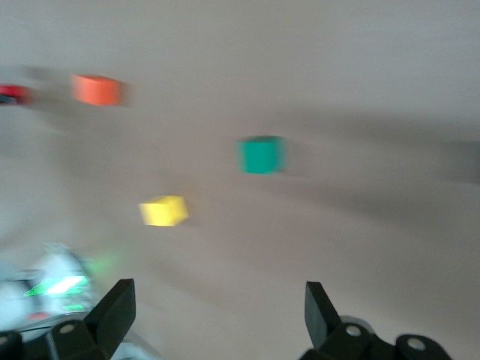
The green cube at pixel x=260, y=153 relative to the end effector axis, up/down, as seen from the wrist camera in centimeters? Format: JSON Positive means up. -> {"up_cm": 7.0}
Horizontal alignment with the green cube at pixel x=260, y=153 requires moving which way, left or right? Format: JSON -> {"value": "right"}
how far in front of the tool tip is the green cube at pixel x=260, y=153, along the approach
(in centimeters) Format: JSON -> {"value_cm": 27.3}
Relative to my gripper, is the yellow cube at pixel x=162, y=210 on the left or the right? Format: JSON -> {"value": "left"}
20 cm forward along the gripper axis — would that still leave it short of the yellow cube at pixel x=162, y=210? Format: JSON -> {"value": true}
